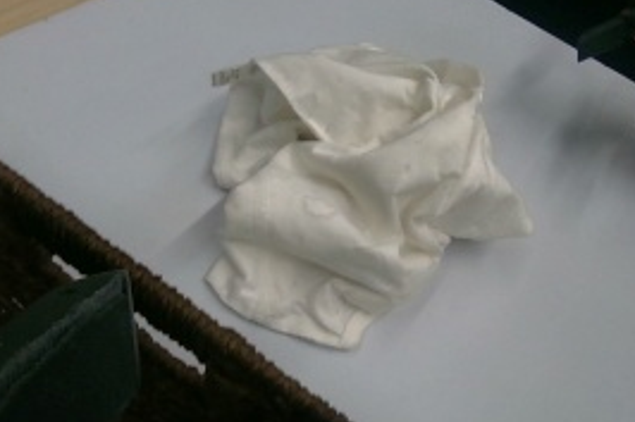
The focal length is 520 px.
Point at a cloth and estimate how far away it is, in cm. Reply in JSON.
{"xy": [352, 194], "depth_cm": 28.7}
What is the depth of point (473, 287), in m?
0.354
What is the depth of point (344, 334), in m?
0.304
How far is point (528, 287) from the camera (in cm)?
36.8
